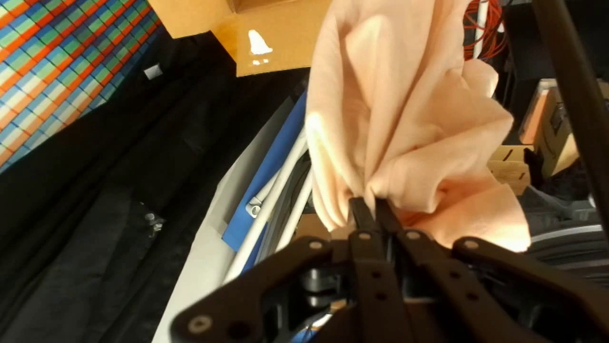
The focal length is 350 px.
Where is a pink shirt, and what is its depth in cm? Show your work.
Pixel: (404, 105)
Opposite edges: (305, 125), (511, 125)
Apparent span = 511 - 305 = 206 px
Real span ≈ 9.7 cm
Depth = focal length × real span / apparent span = 350 × 9.7 / 206 = 16.5 cm
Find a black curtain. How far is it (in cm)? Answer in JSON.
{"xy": [119, 214], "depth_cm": 70.6}
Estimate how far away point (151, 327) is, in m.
0.810
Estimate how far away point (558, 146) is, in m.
1.071
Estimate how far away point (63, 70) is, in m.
0.779
